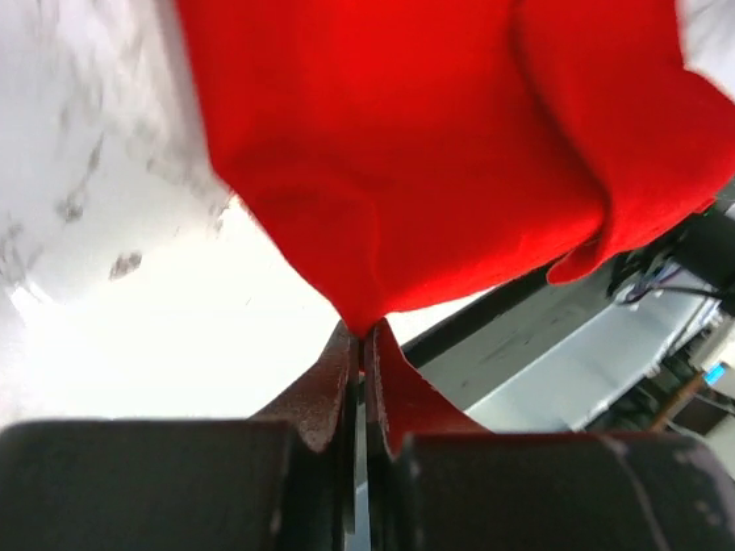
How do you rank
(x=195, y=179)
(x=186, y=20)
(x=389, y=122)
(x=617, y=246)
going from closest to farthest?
(x=186, y=20) < (x=195, y=179) < (x=389, y=122) < (x=617, y=246)

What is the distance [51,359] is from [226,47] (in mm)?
110

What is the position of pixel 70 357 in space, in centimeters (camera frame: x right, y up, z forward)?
(-9.5, -2.6, 16.5)

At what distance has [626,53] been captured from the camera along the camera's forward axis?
204 millimetres

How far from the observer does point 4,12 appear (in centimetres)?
10.2

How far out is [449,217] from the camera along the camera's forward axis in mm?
166

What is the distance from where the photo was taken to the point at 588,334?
1.743ft

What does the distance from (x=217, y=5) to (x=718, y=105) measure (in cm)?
20.1

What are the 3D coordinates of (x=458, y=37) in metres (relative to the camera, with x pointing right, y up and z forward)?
(0.031, 0.081, 0.173)

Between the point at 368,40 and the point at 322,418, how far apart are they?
12.1 centimetres

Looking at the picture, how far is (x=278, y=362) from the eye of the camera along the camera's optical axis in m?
0.237

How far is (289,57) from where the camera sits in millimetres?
143

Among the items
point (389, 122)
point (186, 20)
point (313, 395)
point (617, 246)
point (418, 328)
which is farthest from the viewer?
point (418, 328)

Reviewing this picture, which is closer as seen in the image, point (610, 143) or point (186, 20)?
point (186, 20)

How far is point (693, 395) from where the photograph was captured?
3.146 metres

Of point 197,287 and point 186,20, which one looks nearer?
point 186,20

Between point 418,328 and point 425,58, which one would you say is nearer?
point 425,58

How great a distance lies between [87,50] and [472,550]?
12.8 cm

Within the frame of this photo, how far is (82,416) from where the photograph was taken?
0.605ft

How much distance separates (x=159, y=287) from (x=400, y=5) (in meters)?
0.117

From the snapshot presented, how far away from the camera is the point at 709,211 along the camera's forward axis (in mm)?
456

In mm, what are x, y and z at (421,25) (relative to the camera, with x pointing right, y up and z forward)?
(17, 80, 163)
